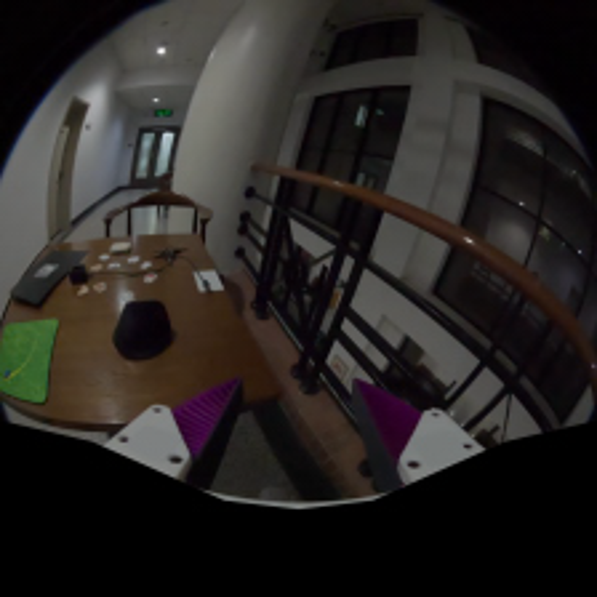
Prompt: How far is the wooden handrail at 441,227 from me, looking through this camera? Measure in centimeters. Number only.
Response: 47.2

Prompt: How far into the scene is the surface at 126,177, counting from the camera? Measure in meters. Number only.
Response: 4.517

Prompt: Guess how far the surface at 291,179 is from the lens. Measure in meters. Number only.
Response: 1.051

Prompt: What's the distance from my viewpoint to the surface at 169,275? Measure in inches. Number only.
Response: 20.2

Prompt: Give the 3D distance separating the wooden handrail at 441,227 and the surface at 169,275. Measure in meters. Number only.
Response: 0.676

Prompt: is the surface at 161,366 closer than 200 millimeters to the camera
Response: no

